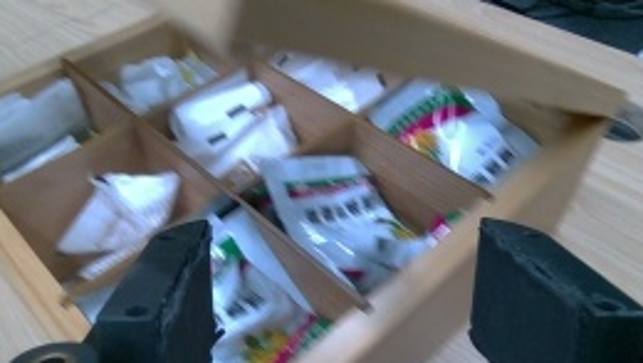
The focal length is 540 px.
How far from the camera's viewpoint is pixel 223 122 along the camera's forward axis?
256mm

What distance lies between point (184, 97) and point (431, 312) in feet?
0.49

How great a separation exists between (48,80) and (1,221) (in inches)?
3.94

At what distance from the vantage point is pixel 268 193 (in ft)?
0.69

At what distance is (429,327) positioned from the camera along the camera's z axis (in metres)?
0.20

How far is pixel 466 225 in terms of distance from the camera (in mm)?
196

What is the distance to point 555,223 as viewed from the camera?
0.916ft

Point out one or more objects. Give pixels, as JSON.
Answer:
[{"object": "raised lid", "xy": [369, 18]}]

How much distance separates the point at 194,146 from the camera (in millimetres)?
246

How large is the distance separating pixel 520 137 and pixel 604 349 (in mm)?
200

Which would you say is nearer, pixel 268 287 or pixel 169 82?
pixel 268 287

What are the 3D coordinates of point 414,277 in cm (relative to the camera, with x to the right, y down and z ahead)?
(3.1, 3.2, 17.9)

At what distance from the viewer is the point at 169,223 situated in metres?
0.24

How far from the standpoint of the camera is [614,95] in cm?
23.7

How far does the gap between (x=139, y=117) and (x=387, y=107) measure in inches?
4.39

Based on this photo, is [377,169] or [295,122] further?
[295,122]

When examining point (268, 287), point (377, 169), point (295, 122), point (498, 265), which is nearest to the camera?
point (498, 265)

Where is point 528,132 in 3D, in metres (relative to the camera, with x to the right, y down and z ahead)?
(0.097, -0.023, 0.259)
